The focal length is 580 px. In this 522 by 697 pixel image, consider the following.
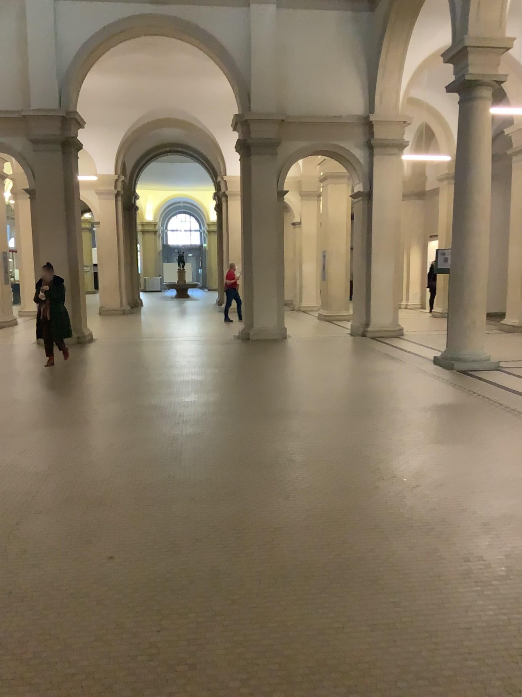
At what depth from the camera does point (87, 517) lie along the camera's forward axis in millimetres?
3607

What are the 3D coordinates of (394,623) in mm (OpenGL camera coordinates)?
(589, -1238, -2533)

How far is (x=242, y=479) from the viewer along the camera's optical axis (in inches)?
167

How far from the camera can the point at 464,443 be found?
493 centimetres

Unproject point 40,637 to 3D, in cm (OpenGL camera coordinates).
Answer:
(-94, -126, -246)

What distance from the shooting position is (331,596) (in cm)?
274

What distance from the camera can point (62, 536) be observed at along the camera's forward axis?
336 cm

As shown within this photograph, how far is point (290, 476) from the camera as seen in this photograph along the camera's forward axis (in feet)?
14.1

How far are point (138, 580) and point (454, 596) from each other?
5.04 ft

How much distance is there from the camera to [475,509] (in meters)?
3.70

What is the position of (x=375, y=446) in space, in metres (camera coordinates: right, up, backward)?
(0.98, -0.90, -4.90)

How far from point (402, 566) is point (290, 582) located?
23.9 inches

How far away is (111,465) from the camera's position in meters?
4.51

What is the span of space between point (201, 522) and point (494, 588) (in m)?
1.66

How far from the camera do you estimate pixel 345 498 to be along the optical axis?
12.8 ft

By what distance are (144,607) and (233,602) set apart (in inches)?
16.3
